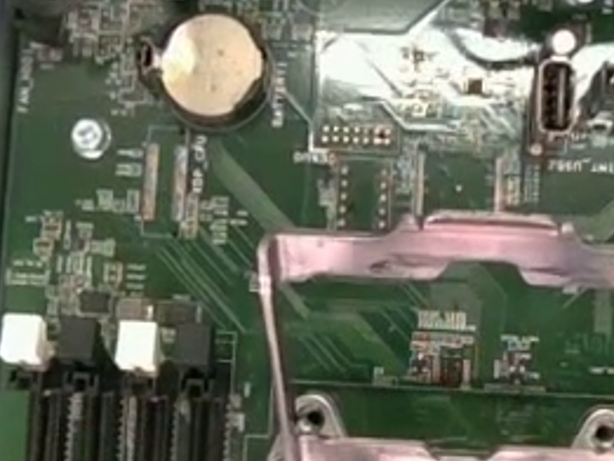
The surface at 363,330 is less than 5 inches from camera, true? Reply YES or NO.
NO
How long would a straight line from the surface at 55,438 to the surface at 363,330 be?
Going straight from the surface at 55,438 to the surface at 363,330 covers 2.4 inches.
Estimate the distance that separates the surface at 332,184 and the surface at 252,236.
Measured point to point, the surface at 332,184 and the surface at 252,236 are 0.7 inches apart.
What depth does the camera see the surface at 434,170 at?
The distance from the camera to the surface at 434,170 is 7.1 inches.
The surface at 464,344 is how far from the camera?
The photo places the surface at 464,344 at a depth of 6.9 inches.
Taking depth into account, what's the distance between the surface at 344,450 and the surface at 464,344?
Straight-line distance, the surface at 344,450 to the surface at 464,344: 1.2 inches.
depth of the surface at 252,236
The surface at 252,236 lies at roughly 7.2 inches from the camera.
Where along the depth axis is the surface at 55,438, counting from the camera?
The camera sees the surface at 55,438 at a depth of 7.0 inches.
